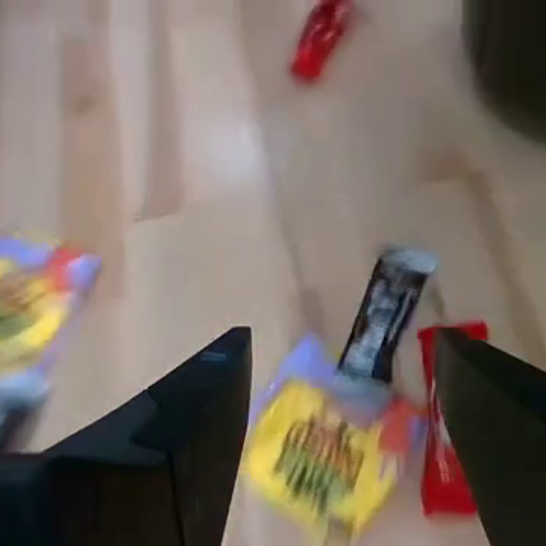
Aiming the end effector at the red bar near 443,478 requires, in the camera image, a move down.
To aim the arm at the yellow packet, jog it 0.4 inches left and 4.4 inches down.
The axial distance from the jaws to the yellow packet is 4.0 inches.
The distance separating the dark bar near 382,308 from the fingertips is 6.0 inches.
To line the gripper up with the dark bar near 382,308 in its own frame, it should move 1.1 inches right and 2.1 inches down.
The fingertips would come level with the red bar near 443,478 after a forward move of 3.2 inches.
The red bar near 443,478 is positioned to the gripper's right.
